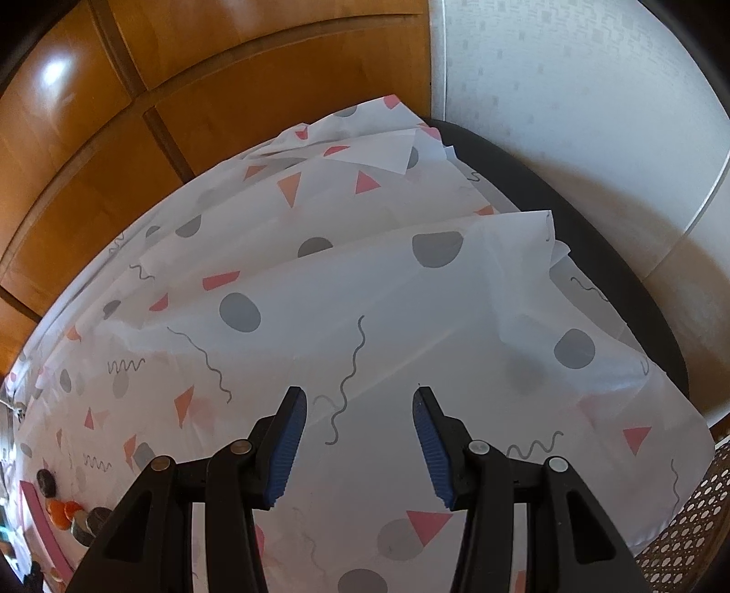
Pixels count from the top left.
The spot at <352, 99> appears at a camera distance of 30 centimetres.
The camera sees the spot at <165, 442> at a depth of 17 centimetres.
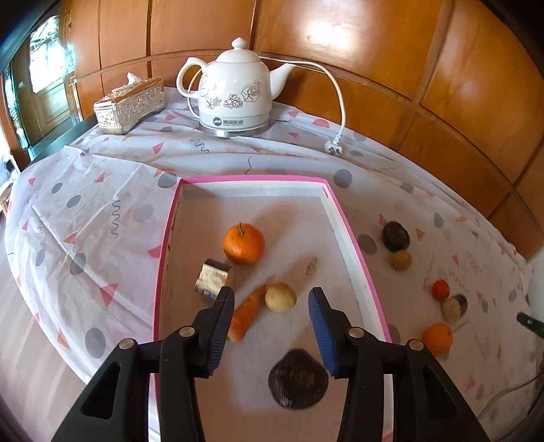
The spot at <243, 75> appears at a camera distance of 28 centimetres.
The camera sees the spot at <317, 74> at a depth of 34 centimetres.
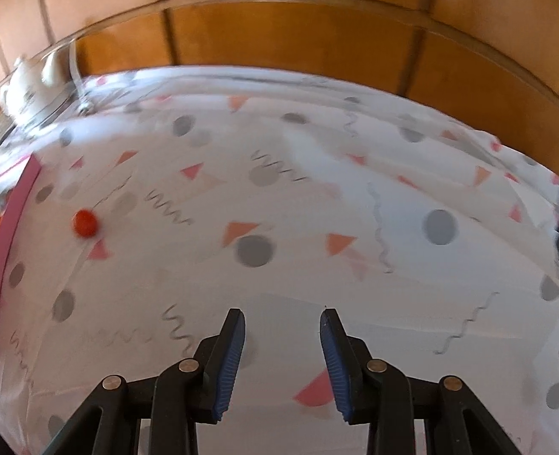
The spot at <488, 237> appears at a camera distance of 17 centimetres.
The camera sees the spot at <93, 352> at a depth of 15 centimetres.
